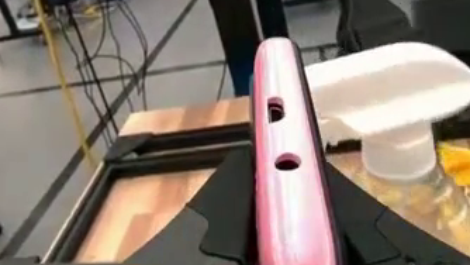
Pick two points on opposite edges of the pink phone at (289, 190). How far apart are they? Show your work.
Physical span ~ 1.2 cm
Edge pixels: (255, 191), (325, 189)
Span in pixels = sqrt((325 - 255)**2 + (191 - 189)**2) = 70 px
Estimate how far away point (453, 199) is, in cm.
28.4
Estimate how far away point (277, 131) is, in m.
0.089
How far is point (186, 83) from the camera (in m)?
2.580
